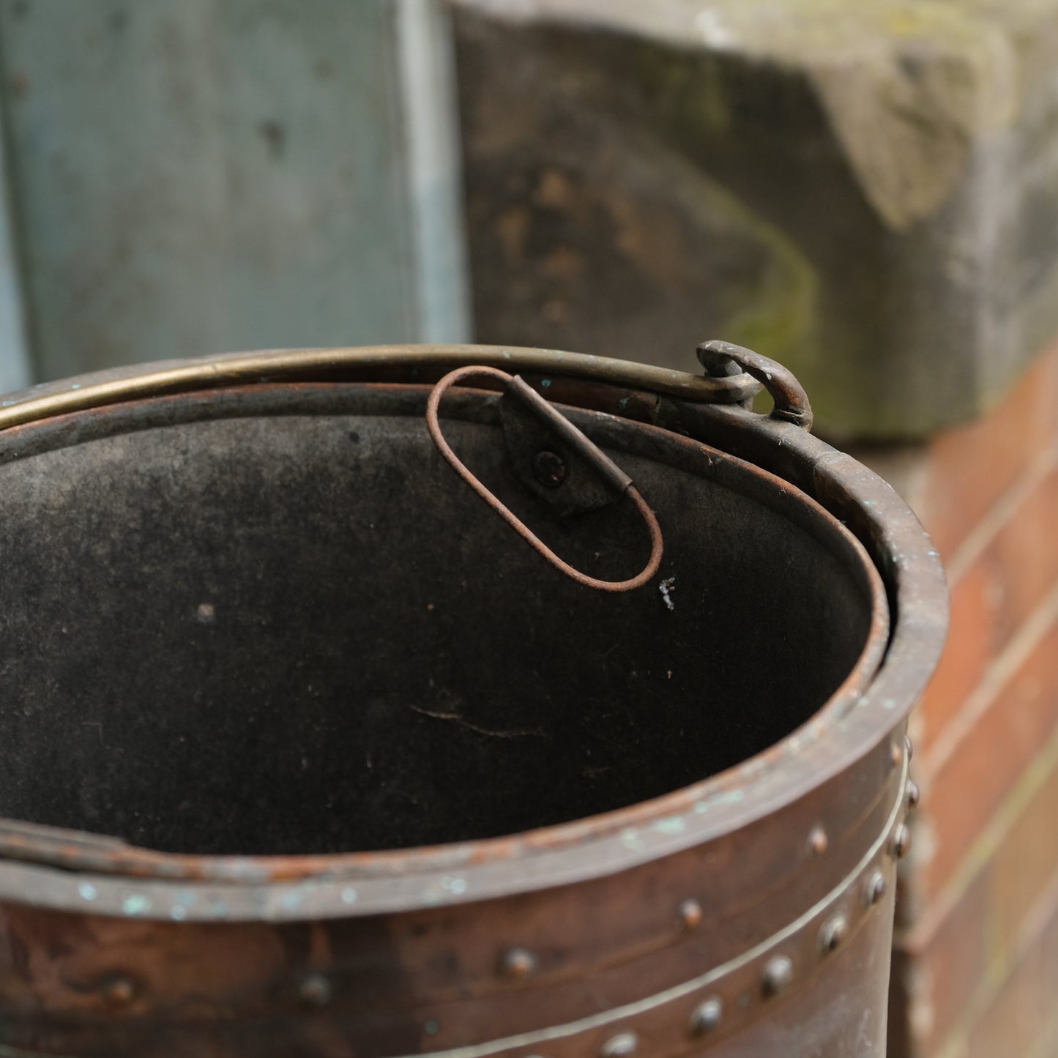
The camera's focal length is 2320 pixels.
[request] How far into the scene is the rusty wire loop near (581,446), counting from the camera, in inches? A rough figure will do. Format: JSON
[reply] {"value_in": 29}
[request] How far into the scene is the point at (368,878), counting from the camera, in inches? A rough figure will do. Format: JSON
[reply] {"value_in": 21}
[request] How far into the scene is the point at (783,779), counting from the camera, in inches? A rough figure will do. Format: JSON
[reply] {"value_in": 22}
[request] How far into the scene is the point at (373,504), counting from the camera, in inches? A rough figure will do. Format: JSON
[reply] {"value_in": 32}
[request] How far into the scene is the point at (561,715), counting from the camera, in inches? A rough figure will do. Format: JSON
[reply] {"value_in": 32}
